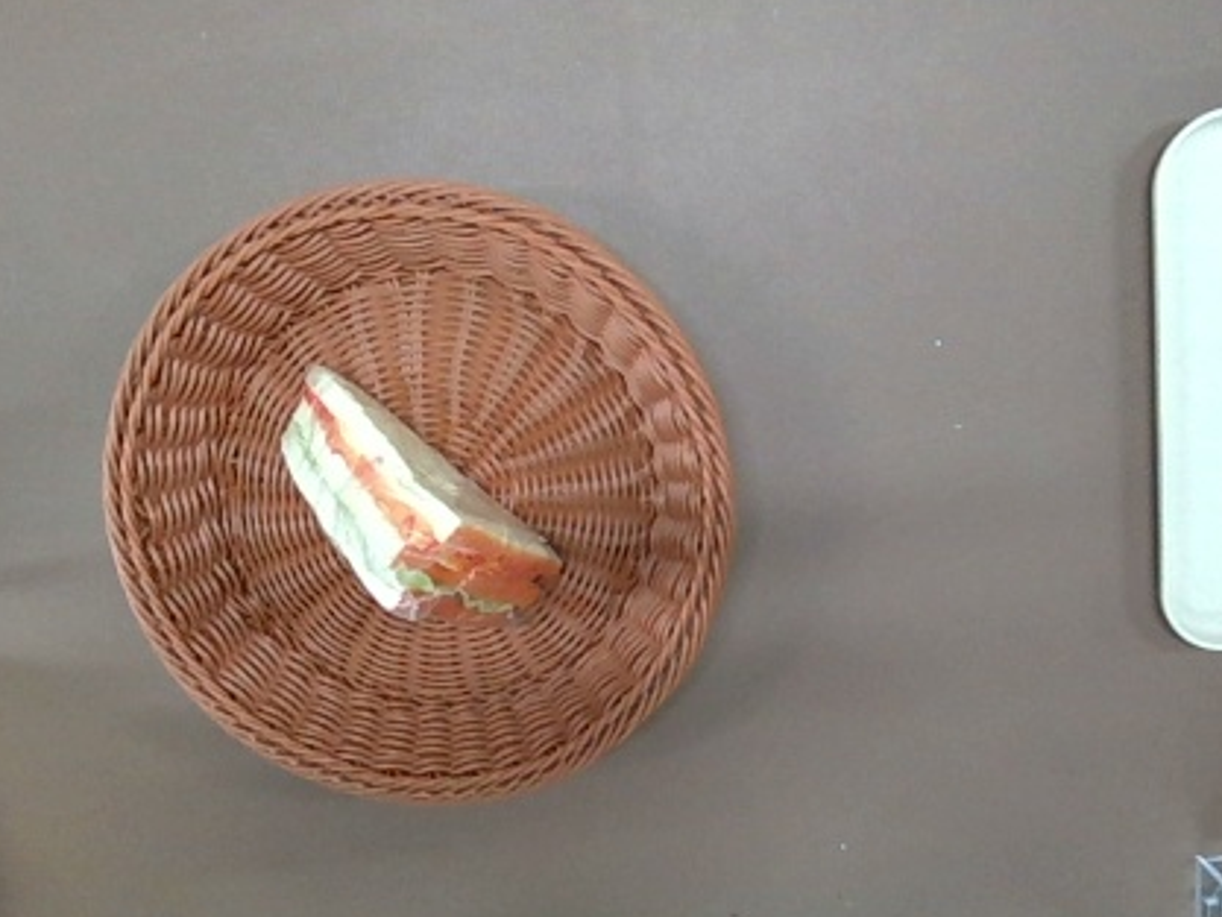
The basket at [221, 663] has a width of 29.1 cm.
